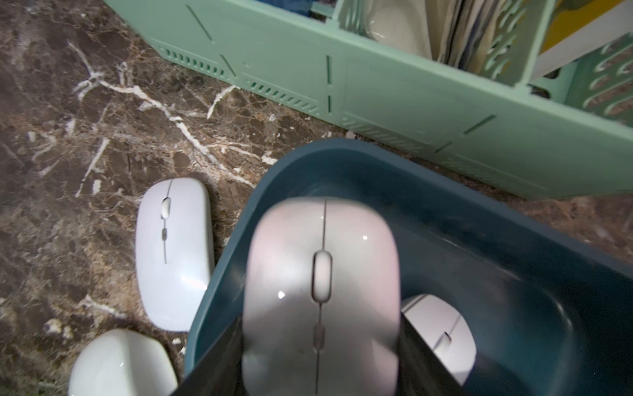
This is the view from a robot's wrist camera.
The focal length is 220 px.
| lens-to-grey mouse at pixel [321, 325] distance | 77 millimetres |
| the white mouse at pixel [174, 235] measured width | 60 millimetres |
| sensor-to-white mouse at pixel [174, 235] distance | 163 millimetres |
